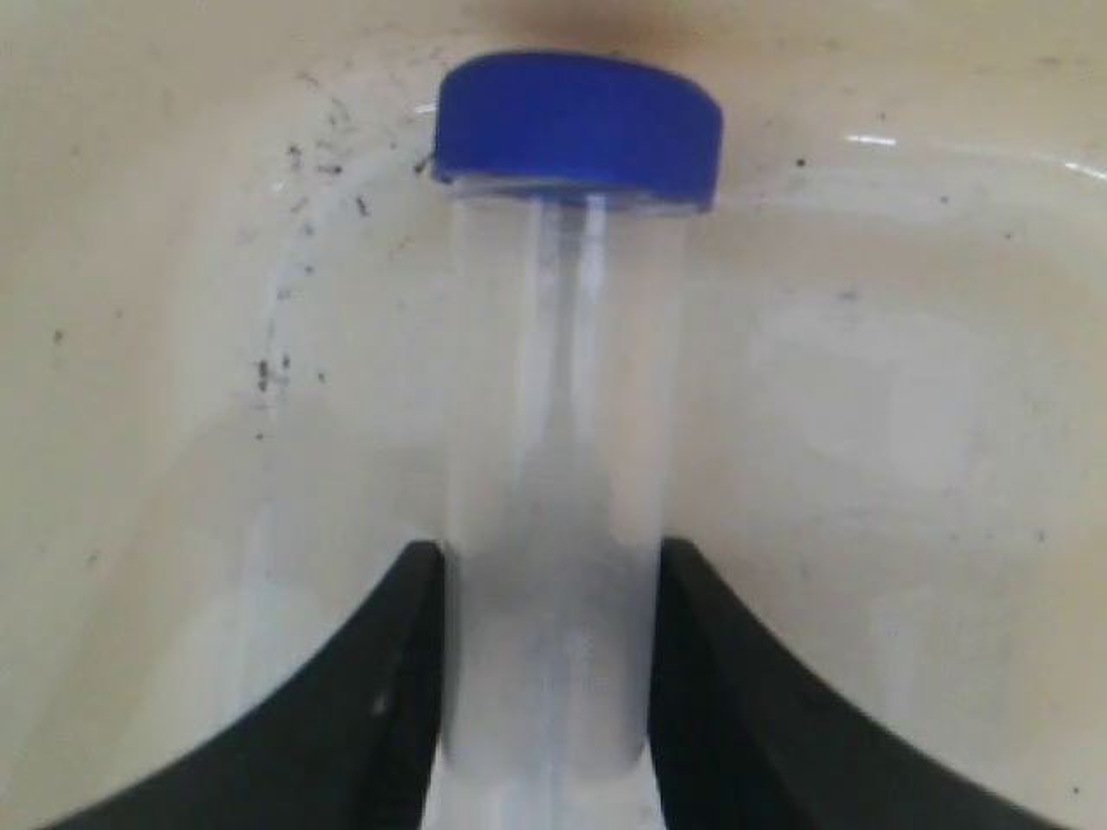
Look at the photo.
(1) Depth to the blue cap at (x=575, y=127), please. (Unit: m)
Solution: 0.081 m
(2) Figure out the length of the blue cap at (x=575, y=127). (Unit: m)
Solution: 0.031 m
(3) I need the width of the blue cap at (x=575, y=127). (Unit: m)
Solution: 0.015 m
